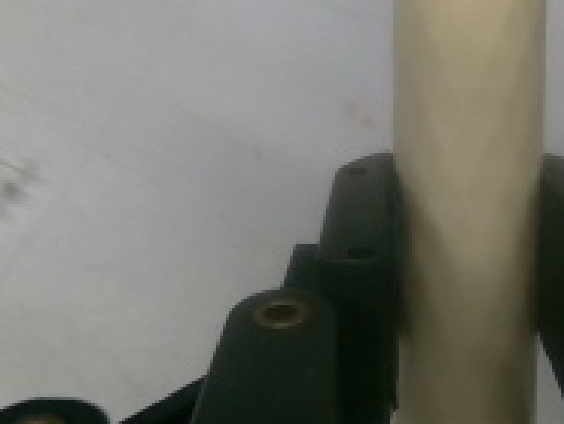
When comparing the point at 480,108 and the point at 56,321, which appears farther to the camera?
the point at 56,321

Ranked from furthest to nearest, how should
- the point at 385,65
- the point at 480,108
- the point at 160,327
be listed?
the point at 385,65, the point at 160,327, the point at 480,108

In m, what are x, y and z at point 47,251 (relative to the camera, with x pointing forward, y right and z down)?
(0.185, -0.059, 0.010)

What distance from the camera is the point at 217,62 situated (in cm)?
20.1

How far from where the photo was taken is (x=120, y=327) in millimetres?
174

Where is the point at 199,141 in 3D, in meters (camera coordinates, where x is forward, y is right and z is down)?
(0.192, -0.022, -0.020)

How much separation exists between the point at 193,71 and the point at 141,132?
0.024 meters

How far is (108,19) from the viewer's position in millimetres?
213

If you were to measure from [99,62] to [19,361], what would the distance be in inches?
3.41

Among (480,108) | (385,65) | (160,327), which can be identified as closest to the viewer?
(480,108)

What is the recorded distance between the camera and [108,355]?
0.172 meters

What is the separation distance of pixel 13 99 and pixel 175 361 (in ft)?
0.304

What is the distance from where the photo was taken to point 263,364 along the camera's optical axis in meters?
0.067

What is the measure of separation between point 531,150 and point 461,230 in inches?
0.60

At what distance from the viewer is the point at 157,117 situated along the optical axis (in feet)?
0.645

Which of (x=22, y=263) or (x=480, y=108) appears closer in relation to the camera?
(x=480, y=108)

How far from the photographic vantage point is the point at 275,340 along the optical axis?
71 mm

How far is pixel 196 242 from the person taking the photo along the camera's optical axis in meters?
0.180

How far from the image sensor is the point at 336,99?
0.191 meters

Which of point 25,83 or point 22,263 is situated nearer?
point 22,263

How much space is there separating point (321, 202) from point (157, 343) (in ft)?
0.176

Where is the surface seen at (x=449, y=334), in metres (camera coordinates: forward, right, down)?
(0.091, 0.023, 0.017)

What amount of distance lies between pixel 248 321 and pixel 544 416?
0.107 metres
